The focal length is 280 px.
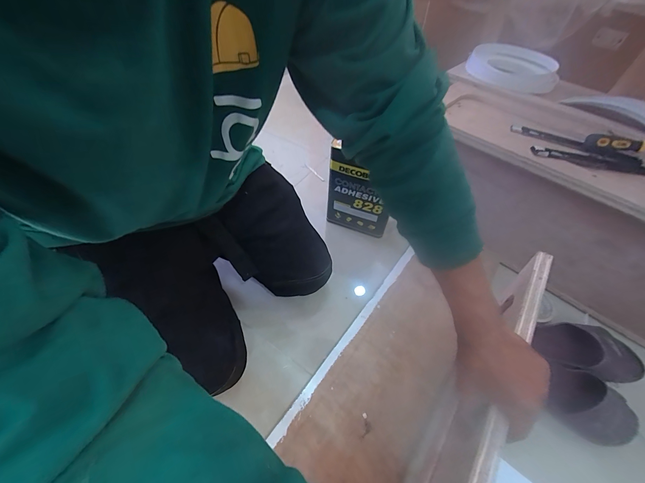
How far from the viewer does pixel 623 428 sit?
1.557 ft

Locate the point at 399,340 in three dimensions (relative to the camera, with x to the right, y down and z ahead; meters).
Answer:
(0.161, 0.207, 0.578)

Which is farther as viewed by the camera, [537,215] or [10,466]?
[537,215]

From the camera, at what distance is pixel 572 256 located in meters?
0.58

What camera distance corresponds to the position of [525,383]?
28.7 centimetres

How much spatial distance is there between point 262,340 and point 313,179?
1.740 feet

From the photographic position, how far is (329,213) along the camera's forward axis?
76.2 cm

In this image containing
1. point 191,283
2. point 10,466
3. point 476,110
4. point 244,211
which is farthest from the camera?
point 476,110

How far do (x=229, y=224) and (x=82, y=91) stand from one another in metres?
0.34

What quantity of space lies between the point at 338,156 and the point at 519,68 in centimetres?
59.4

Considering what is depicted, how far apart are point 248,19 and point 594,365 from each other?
2.491ft

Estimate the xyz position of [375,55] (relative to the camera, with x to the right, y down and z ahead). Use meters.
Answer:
(0.042, -0.146, 0.217)

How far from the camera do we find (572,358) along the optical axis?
55.0 centimetres

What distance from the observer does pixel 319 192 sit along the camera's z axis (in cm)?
89.7

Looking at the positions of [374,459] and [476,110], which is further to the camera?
[476,110]

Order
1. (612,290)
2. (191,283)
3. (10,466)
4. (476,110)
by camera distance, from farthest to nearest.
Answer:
(476,110) > (612,290) > (191,283) > (10,466)

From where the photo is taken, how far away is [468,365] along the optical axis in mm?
315

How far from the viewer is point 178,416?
15.9cm

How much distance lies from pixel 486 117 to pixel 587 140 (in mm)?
195

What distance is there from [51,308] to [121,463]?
0.270 feet

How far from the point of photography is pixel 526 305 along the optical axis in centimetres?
38.1

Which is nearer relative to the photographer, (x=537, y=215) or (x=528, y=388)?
(x=528, y=388)

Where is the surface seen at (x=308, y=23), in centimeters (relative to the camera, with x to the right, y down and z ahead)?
(-1.1, -17.0, 21.6)
